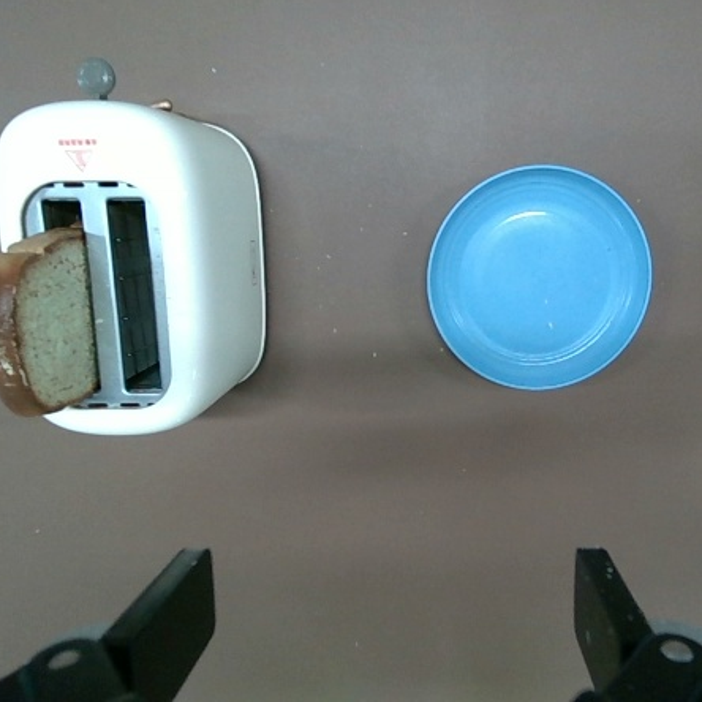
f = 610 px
- Does the blue plate near (541, 258) have a width larger than 10 centimeters?
- Yes
- left or right: which way must the blue plate near (541, 258) shift to be centred horizontally in the frame?
- Left
- The white toaster is the destination. Which way should the blue plate near (541, 258) be pushed: left or right?
- Left
